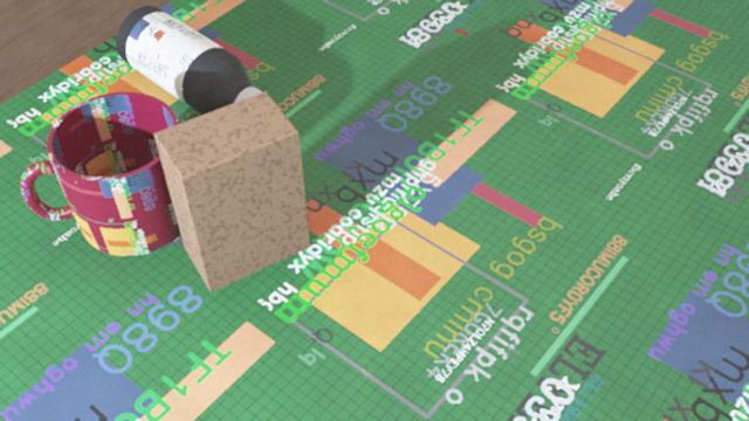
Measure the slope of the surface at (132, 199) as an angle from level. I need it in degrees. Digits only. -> 90
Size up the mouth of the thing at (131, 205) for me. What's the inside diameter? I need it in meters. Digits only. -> 0.09
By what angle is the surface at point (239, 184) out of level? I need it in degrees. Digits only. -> 90
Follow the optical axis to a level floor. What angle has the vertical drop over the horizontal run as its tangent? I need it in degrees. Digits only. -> 48
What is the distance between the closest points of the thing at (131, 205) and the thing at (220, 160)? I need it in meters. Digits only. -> 0.01
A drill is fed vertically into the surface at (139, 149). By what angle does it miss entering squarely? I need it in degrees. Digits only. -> 88
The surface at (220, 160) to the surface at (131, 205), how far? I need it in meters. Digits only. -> 0.10
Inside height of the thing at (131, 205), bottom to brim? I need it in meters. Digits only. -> 0.08
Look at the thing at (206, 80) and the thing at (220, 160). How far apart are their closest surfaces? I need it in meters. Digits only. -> 0.08
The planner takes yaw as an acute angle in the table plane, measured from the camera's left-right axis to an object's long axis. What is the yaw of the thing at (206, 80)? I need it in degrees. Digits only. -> 42
